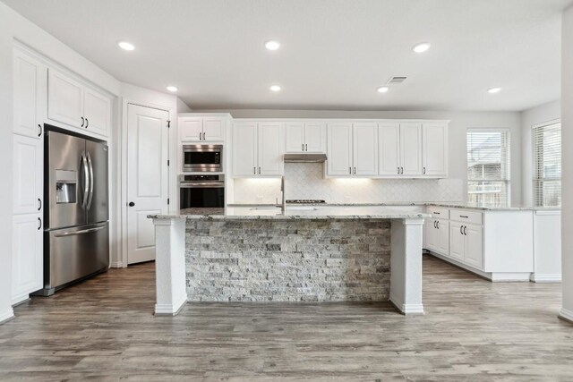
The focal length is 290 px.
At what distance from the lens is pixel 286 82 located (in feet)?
13.3

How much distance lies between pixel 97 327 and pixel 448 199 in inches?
221

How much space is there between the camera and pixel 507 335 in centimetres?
220

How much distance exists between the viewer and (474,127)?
18.1ft

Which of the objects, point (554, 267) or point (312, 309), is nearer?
point (312, 309)

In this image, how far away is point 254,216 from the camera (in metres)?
2.35

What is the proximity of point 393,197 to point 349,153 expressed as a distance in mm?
1232

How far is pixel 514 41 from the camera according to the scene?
9.68 feet

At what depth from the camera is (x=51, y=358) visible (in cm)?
189

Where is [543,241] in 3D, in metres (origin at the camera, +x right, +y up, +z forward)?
(3.11, -0.61, 3.50)

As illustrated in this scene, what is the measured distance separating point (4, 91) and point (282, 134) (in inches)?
138

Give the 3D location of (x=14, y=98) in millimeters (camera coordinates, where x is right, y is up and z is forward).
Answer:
(-2471, 839, 2631)

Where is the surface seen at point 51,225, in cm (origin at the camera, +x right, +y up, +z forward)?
(-244, -36, 301)

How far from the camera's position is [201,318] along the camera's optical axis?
2455 mm

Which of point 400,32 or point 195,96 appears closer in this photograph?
point 400,32

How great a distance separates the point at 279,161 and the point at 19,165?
339 cm

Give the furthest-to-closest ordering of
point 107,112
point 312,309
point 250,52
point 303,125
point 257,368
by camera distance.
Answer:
point 303,125
point 107,112
point 250,52
point 312,309
point 257,368

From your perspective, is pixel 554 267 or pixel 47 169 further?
pixel 554 267

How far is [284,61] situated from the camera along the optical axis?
3387 mm

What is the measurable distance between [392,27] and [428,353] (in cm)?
272

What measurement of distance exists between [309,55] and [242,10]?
103cm

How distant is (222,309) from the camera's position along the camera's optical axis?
2654mm

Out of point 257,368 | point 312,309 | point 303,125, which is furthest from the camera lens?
point 303,125
